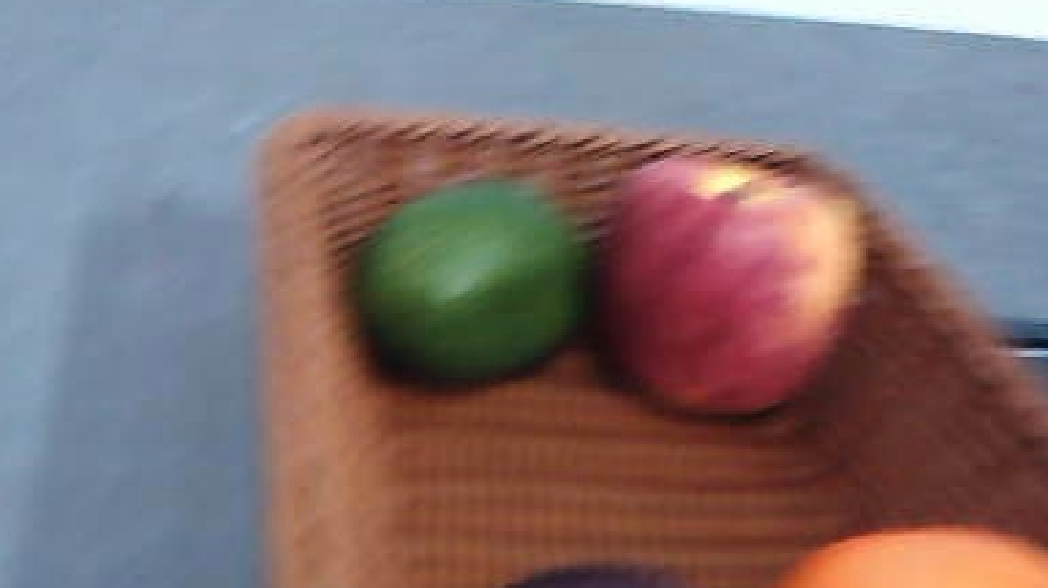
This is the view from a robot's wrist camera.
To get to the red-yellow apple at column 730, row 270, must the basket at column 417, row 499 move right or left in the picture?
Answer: Right.
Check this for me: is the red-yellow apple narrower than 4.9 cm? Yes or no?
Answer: No.
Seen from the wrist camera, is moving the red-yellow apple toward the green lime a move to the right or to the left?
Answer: Left.
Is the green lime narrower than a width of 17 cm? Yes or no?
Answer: Yes.
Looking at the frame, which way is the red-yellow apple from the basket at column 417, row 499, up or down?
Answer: Up.
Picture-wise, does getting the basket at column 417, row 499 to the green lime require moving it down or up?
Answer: Up.
